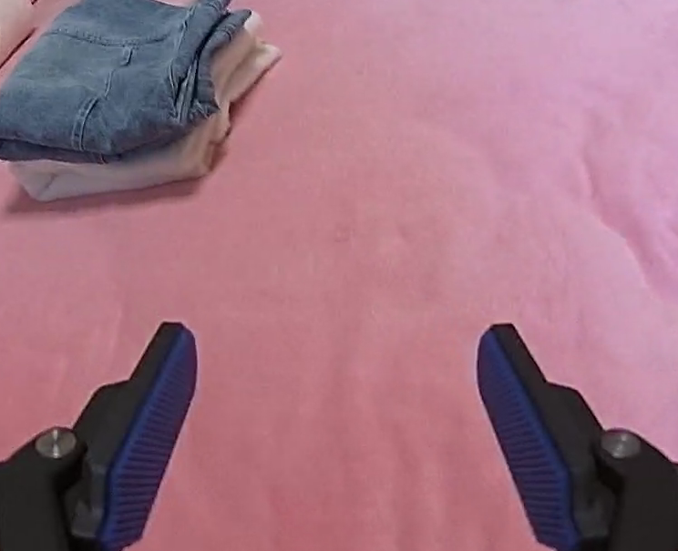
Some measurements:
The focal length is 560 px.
camera to the point at <51, 510> distance pls
[mm] Roughly is fine. Answer in JSON.
Answer: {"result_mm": 68}
From this vantage point, how far off is the point at <574, 299>, in mm? Roughly is fine. Answer in JSON.
Answer: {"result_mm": 357}
Estimate how far from the lens the point at <252, 264> is. [mm] Roughly is fine. Answer in JSON.
Answer: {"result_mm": 448}
Using depth, how far is the point at <252, 264> from the point at <574, 299>, in mm? Roughly is fine. Answer in JSON.
Answer: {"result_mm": 248}
camera to the point at <527, 162> distance pls
[mm] Roughly is fine. Answer in JSON.
Answer: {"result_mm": 446}
Estimate the distance that separates the point at <483, 190> and the point at <527, 162>. [mm] Roughly is fine. Answer in JSON.
Answer: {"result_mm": 51}
The point at <592, 218> — depth, in mm? Roughly is fine. Answer in JSON.
Answer: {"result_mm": 393}
please estimate depth for the point at <483, 190>
[mm] Roughly is fine. Answer in JSON.
Answer: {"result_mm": 437}
